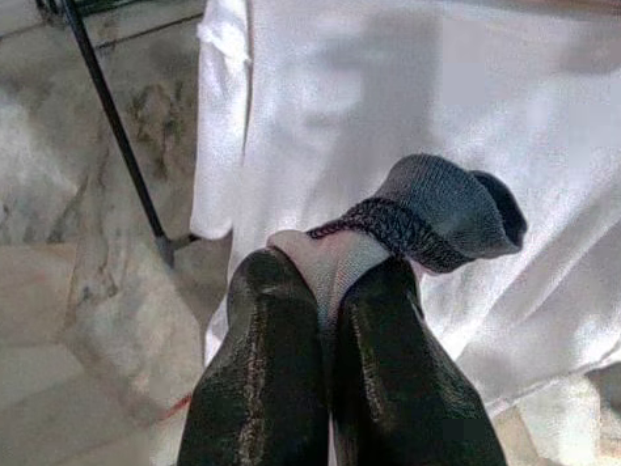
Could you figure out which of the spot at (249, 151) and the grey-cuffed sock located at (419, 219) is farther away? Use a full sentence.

Of the spot at (249, 151) and the grey-cuffed sock located at (419, 219), the more remote from the camera is the spot at (249, 151).

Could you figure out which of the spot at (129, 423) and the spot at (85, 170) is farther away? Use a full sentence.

Of the spot at (129, 423) and the spot at (85, 170), the more remote from the camera is the spot at (85, 170).

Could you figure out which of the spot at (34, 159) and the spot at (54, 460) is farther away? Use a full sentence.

Of the spot at (34, 159) and the spot at (54, 460), the more remote from the camera is the spot at (34, 159).

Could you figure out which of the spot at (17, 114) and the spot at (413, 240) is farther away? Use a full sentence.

Of the spot at (17, 114) and the spot at (413, 240), the more remote from the camera is the spot at (17, 114).

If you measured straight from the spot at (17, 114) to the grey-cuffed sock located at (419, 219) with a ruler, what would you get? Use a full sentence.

In the real scene, the spot at (17, 114) and the grey-cuffed sock located at (419, 219) are separated by 1.232m, point to point.

